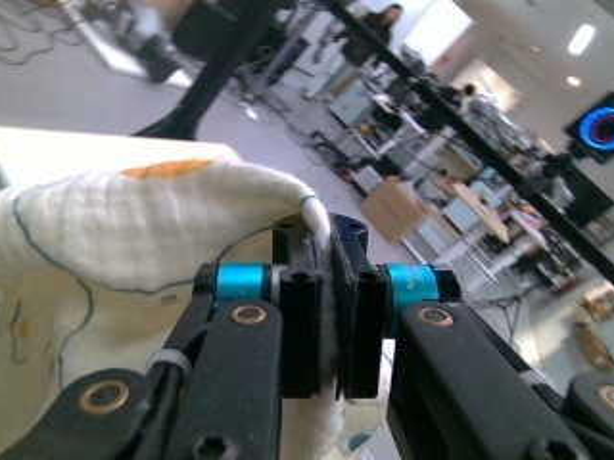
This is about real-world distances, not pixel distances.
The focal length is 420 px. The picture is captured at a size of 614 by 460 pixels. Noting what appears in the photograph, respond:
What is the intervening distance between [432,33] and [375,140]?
139.7cm

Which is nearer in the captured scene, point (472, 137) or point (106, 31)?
point (472, 137)

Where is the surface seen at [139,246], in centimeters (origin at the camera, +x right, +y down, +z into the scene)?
(-5.3, 0.5, 12.8)

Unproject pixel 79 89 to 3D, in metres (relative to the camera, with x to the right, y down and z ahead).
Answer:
(-1.207, -0.749, 2.117)

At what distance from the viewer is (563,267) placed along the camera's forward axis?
5.513 metres

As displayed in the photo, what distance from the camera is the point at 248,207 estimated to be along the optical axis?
0.123m

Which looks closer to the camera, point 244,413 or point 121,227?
point 244,413

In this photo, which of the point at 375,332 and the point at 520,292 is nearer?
the point at 375,332

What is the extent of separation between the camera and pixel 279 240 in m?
0.103

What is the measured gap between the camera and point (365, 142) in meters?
4.493

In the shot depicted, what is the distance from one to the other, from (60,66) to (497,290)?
184.70 inches

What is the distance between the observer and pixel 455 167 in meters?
4.483

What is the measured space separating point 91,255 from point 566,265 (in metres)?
6.406

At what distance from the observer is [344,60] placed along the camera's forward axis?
15.159 ft

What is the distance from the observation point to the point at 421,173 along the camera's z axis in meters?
4.173

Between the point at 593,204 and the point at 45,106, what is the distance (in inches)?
181.44

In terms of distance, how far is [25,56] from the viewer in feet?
6.483

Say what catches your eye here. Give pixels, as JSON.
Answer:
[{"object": "round blue-lit screen", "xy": [609, 129]}]
